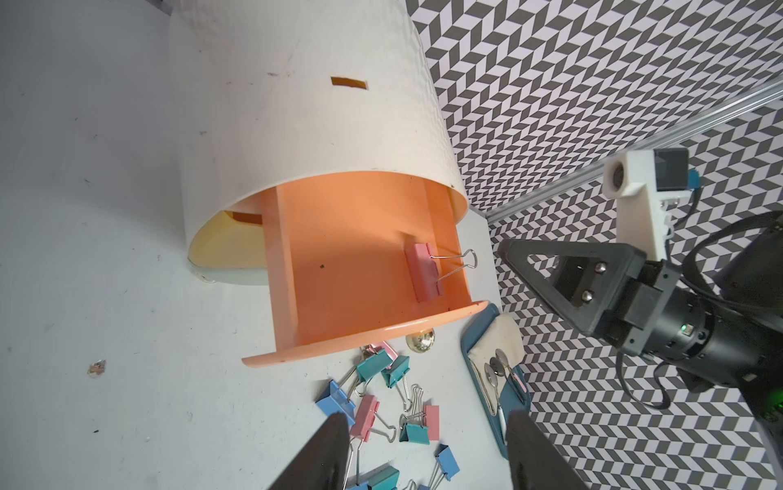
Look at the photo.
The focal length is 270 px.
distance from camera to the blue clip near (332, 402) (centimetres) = 34
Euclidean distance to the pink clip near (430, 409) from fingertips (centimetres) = 43
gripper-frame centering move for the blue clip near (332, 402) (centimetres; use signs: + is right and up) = -10, -21
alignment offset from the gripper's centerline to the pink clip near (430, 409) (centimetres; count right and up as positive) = 3, -35
